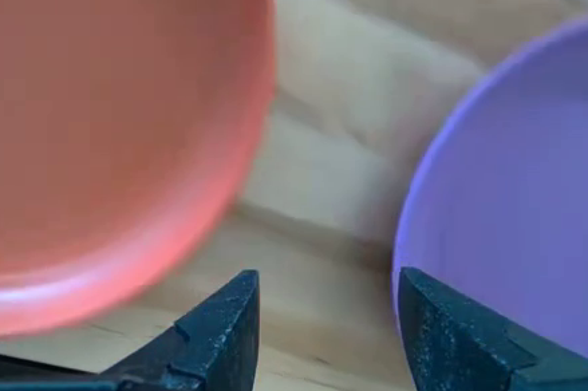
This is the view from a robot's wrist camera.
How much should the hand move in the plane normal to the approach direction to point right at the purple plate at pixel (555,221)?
right 122 mm, down 24 mm
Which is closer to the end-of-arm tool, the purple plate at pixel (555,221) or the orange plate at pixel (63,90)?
the orange plate
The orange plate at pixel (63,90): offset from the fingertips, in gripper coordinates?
left 93 mm, up 43 mm, forward 66 mm
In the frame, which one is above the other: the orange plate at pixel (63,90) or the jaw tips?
the orange plate at pixel (63,90)
